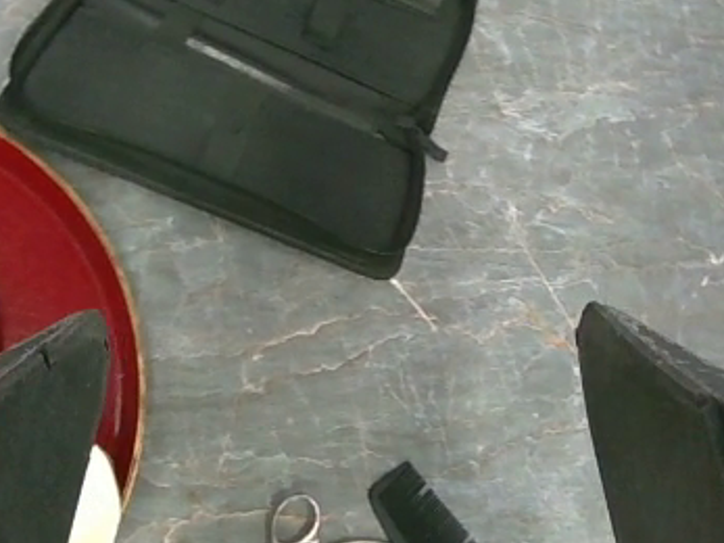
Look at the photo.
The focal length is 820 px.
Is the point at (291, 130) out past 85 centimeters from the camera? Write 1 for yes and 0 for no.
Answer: 0
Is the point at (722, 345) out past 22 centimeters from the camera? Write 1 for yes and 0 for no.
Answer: 1
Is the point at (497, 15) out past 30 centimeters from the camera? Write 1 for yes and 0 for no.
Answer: 1
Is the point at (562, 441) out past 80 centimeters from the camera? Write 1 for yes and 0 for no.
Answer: 0
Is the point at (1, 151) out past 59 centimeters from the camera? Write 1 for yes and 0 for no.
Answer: 0
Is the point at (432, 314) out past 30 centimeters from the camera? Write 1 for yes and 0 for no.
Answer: 1
